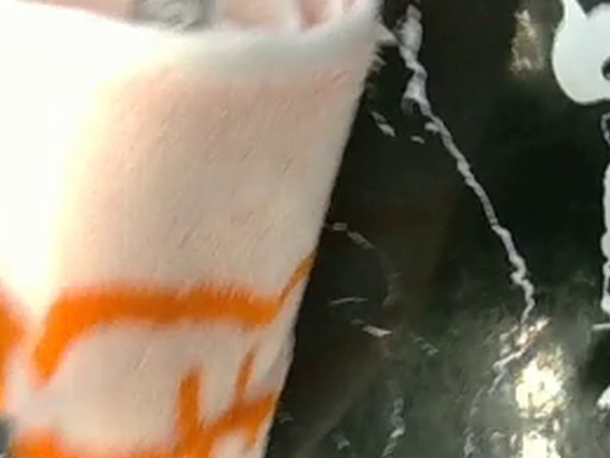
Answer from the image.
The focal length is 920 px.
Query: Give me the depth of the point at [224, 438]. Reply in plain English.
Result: Looking through the camera, the point at [224, 438] is about 160 millimeters away.
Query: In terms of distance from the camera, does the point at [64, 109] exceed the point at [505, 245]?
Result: No.
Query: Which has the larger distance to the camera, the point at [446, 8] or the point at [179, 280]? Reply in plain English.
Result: Comparing how far the point at [446, 8] and the point at [179, 280] are from the camera, the farther is the point at [446, 8].
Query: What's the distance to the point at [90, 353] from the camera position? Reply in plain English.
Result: Measured from the camera, the point at [90, 353] is 141 millimeters away.
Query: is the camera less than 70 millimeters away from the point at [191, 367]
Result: No.
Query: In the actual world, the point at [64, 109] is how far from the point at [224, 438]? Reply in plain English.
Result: A straight line from the point at [64, 109] to the point at [224, 438] would be 65 millimeters long.
